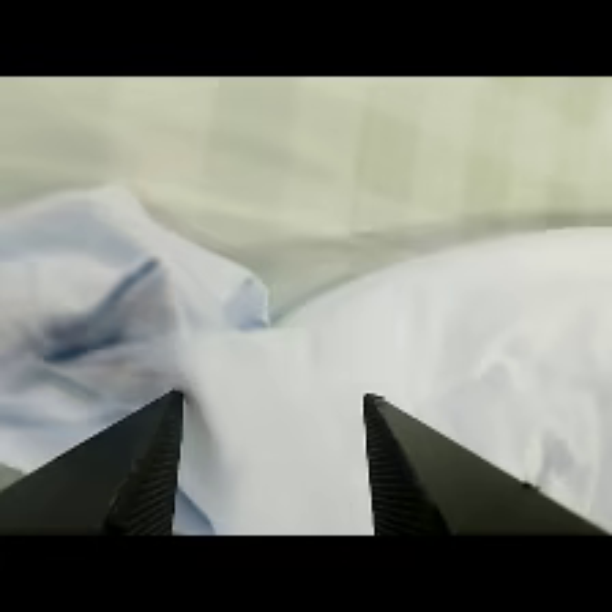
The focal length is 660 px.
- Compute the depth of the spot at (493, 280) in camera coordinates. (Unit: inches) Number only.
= 13.9
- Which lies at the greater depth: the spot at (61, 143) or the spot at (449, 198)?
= spot at (449, 198)
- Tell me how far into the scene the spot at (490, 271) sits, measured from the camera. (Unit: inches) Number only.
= 13.8
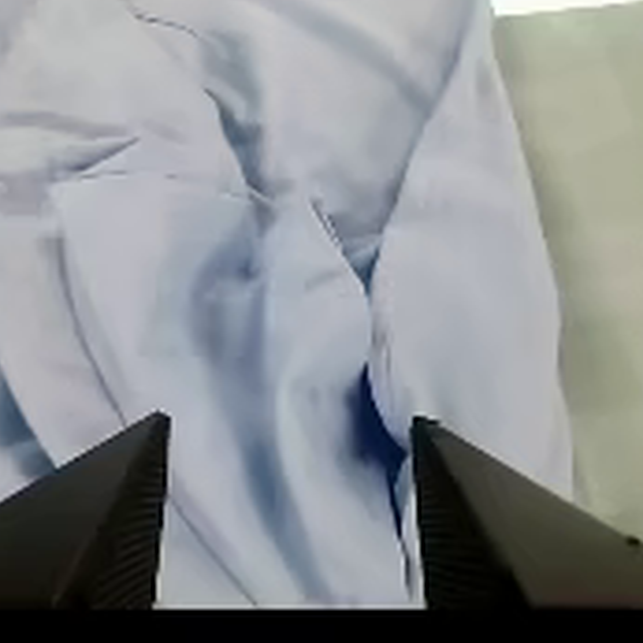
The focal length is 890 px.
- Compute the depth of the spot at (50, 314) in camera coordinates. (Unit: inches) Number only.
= 13.3
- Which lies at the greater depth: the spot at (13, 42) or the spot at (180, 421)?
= spot at (13, 42)
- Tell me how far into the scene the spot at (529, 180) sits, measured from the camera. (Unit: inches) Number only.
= 14.9
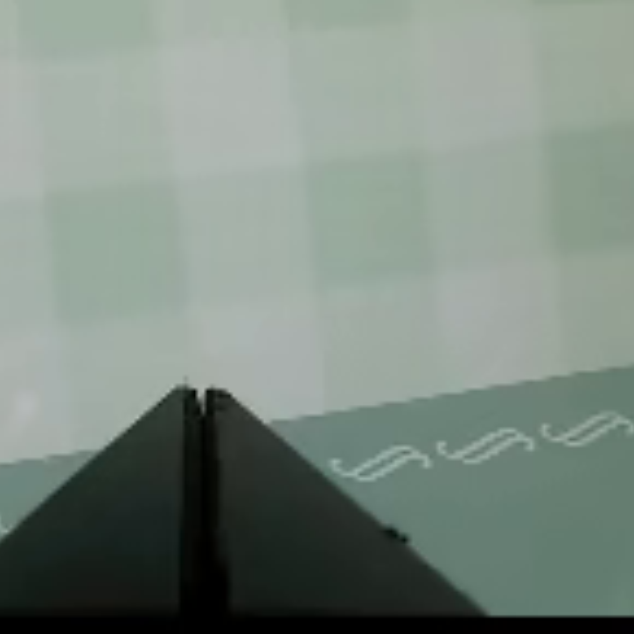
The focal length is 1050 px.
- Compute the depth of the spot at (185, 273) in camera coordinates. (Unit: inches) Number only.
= 12.2
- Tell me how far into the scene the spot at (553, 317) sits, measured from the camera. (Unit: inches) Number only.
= 13.4
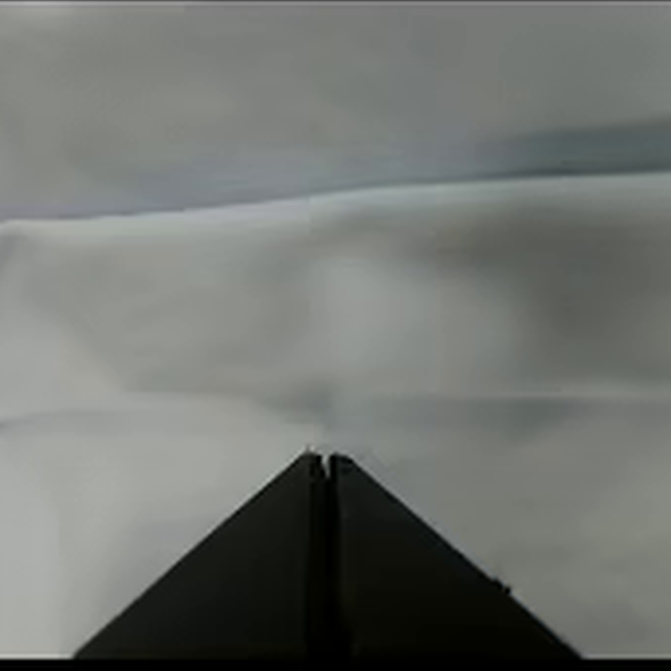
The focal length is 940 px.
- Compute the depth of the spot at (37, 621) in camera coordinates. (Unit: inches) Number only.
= 8.5
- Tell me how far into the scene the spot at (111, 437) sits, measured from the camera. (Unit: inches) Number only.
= 8.8
